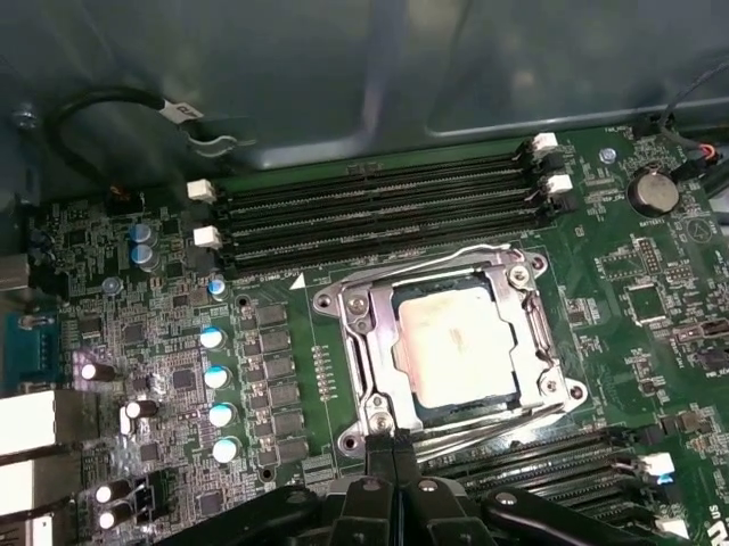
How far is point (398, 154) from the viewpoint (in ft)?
0.675

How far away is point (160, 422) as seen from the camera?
16.7cm

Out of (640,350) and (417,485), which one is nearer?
(417,485)

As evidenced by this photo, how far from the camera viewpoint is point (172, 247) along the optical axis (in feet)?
0.607

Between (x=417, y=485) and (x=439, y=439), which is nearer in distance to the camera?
(x=417, y=485)

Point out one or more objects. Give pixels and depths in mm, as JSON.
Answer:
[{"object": "cpu cover", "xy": [450, 290], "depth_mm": 187}]

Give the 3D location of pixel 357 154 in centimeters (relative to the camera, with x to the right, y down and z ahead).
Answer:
(-0.2, -5.6, 20.4)

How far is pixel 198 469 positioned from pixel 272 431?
3.0 cm

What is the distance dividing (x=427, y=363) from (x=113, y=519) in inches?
4.73

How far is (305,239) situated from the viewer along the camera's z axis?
0.620 ft

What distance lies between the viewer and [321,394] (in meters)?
0.175

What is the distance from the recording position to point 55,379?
0.546 ft

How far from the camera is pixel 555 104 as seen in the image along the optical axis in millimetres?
198

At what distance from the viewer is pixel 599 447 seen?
6.91 inches

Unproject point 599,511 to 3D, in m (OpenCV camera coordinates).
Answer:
(0.089, 0.088, 0.167)

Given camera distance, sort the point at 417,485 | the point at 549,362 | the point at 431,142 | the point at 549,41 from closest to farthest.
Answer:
the point at 417,485
the point at 549,41
the point at 549,362
the point at 431,142

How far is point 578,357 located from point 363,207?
0.110m

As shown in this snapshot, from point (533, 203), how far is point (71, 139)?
182 mm
